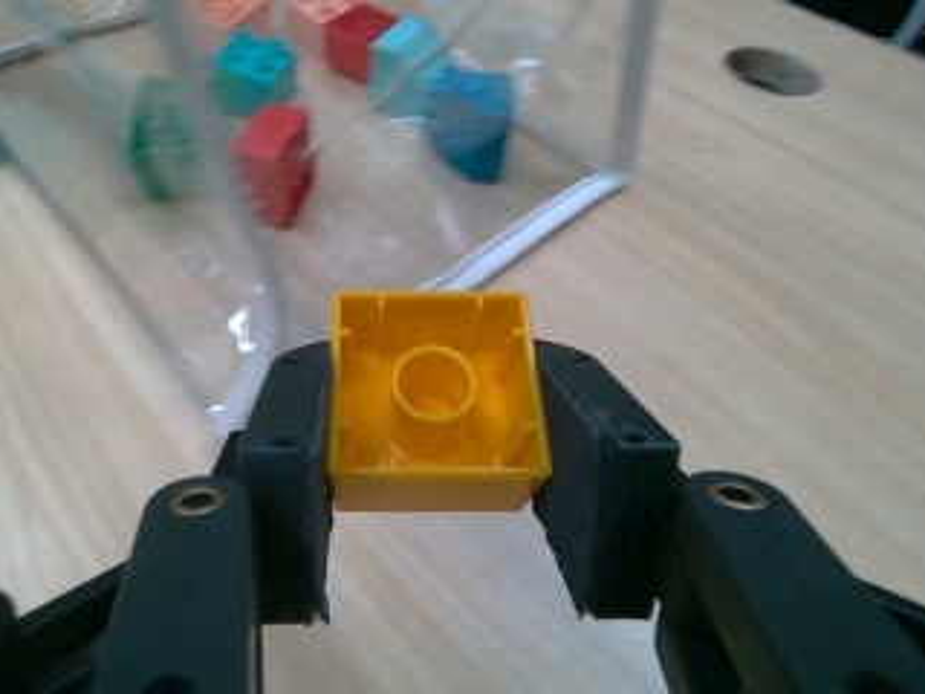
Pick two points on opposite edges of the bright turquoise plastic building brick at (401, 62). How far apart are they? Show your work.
Physical span ≈ 2.8 cm
Endpoints: (374, 47), (432, 80)
Span in the image = √((432 - 374)² + (80 - 47)²) = 67 px
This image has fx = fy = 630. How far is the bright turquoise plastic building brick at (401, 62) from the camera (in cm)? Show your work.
Distance from the camera = focal length · physical span / span in the image = 630 · 2.8 / 67 = 26.3 cm
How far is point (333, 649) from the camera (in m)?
0.15
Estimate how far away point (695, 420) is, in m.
0.20
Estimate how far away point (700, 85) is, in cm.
32.2
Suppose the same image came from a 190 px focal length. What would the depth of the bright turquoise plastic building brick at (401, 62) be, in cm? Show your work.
Distance from the camera = focal length · physical span / span in the image = 190 · 2.8 / 67 = 7.9 cm
